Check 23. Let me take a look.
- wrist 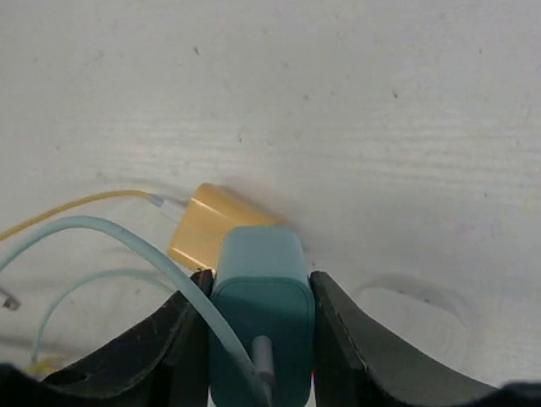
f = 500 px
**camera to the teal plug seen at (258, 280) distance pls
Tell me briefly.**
About 4.6 inches.

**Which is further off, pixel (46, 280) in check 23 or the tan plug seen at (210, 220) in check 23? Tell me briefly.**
Probably pixel (46, 280) in check 23.

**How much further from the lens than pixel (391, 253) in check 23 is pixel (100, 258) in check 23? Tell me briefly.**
Estimated 1.6 inches.

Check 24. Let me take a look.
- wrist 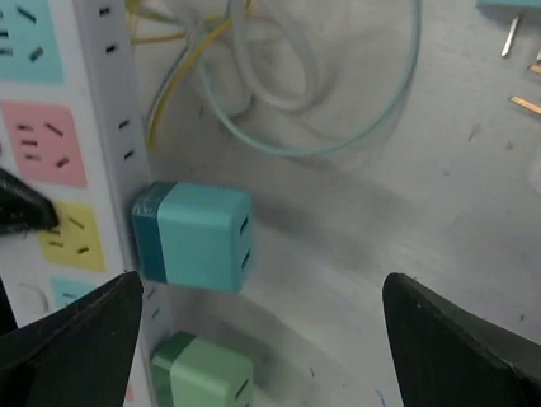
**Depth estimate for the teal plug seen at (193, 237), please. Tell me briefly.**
The teal plug seen at (193, 237) sits about 7.6 inches away.

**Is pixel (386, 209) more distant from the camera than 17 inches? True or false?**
False

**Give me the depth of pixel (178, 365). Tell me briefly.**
Roughly 9.0 inches.

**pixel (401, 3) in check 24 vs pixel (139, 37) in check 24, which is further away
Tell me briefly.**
Pixel (139, 37) in check 24 lies farther out.

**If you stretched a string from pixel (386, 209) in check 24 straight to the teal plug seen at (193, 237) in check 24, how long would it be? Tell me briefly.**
About 3.6 inches.

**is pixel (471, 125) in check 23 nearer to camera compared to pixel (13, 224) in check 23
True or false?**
True

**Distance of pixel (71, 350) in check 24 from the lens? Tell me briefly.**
Roughly 3.7 inches from the viewpoint.

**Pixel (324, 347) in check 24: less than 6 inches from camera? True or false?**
False

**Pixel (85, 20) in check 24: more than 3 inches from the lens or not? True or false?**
True

